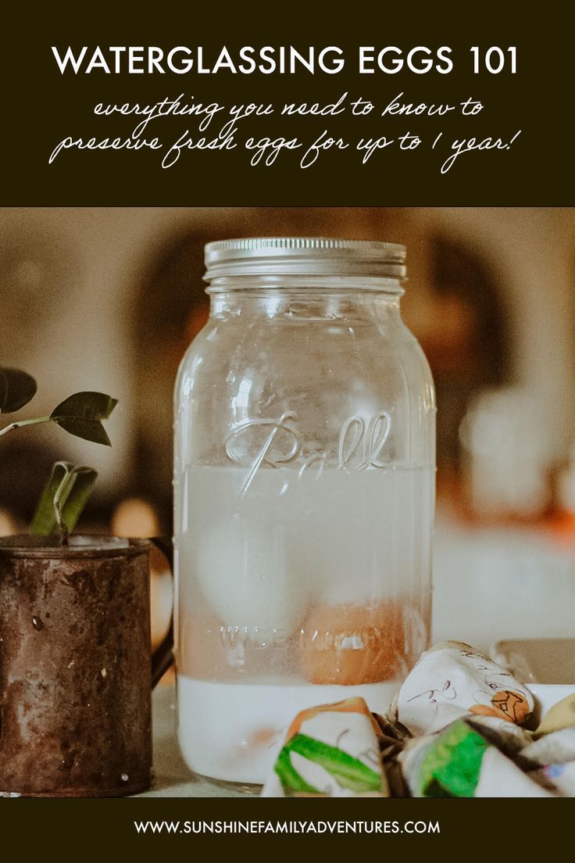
Is the glass mason jar at less than 100 cm from the camera?
Yes
How far off is the point at (x=344, y=430) from whoever took this picture?
70.5 cm
Of the point at (x=351, y=459) and the point at (x=47, y=263), which is a longer way from the camera?
The point at (x=47, y=263)
